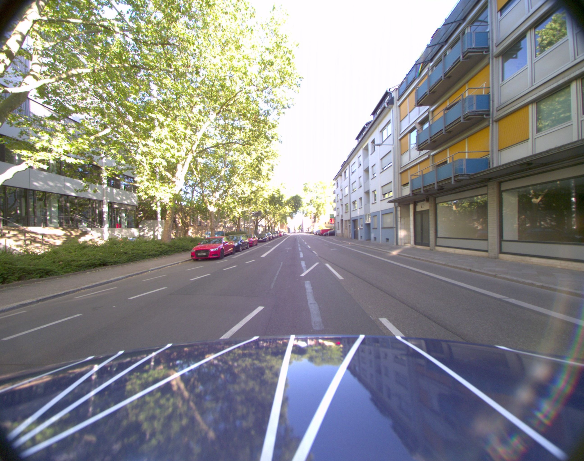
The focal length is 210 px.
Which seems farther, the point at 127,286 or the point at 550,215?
the point at 550,215

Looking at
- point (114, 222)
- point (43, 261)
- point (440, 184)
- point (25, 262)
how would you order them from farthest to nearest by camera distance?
point (114, 222) > point (440, 184) > point (43, 261) > point (25, 262)

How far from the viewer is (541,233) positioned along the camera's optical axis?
41.7 ft

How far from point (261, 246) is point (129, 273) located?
1534 centimetres

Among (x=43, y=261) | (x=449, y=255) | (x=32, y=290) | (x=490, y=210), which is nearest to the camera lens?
(x=32, y=290)

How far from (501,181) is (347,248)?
1118cm

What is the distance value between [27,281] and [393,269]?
13.0 metres

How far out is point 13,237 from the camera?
11969 mm

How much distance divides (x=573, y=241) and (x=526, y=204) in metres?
3.73

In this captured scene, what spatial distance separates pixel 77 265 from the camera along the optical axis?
8329 millimetres

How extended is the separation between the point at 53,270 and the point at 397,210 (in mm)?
20615

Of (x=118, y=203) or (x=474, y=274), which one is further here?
(x=118, y=203)

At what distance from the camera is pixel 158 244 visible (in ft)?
46.0

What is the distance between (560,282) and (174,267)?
48.8ft

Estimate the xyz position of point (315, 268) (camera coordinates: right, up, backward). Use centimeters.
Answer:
(101, -158, -913)

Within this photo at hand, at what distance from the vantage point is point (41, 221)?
724 inches

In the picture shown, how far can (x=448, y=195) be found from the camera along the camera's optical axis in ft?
38.6

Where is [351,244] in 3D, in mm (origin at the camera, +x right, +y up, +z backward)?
(6772, -1370, -23967)

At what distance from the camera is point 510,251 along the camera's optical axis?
8419 mm

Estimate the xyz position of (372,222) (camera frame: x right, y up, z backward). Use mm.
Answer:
(9057, 1199, -23518)

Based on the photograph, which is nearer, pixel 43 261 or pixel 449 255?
pixel 43 261

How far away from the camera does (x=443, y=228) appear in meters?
12.8

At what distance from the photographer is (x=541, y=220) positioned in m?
12.7
